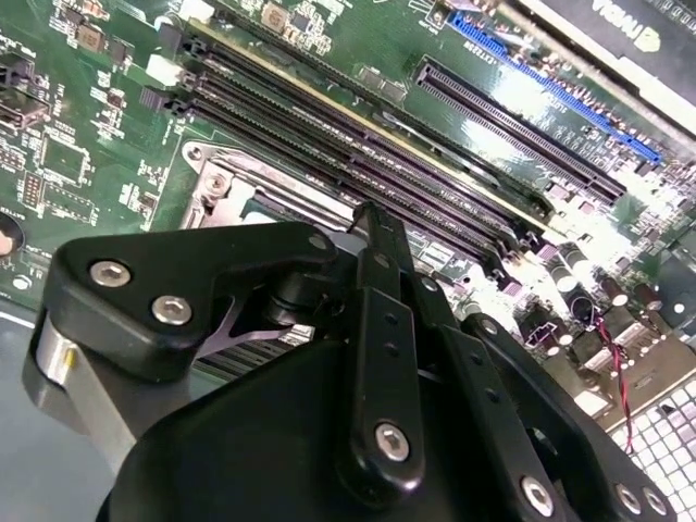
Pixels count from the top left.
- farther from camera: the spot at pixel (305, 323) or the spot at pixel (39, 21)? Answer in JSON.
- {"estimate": "spot at pixel (39, 21)"}
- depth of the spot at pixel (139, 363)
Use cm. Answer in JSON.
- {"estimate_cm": 7.1}
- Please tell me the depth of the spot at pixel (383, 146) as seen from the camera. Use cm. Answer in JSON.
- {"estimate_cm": 16.0}
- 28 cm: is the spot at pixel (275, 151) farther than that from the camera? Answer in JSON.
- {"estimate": false}
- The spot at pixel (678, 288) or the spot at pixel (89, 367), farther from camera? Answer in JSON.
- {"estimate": "spot at pixel (678, 288)"}
